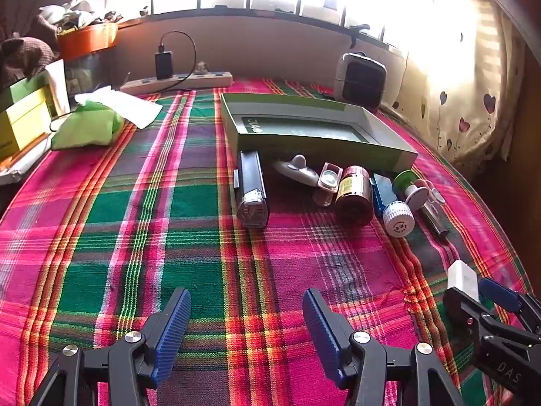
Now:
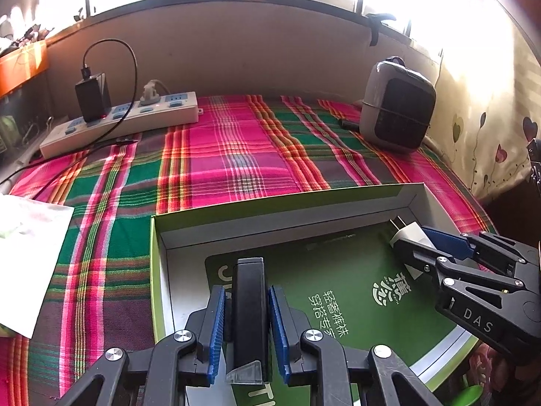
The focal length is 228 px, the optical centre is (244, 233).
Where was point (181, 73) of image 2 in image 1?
[217, 61]
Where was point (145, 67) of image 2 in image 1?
[192, 55]
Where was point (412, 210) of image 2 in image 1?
[360, 125]
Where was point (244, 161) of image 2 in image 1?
hidden
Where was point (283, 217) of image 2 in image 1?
[278, 107]
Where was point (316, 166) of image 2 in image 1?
hidden
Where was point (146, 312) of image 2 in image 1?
[212, 129]
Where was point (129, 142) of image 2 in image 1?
[189, 90]
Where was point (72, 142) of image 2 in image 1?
[148, 88]
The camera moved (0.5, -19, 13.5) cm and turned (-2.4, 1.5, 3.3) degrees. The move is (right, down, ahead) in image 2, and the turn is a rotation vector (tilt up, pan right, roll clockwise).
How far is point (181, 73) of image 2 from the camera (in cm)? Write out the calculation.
Match in image 1: (217, 61)
Lens distortion: too large to triangulate
Depth ≈ 35.2 cm
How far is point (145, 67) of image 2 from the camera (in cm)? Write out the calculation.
Match in image 1: (192, 55)
Lens distortion: too large to triangulate
Depth ≈ 32.8 cm
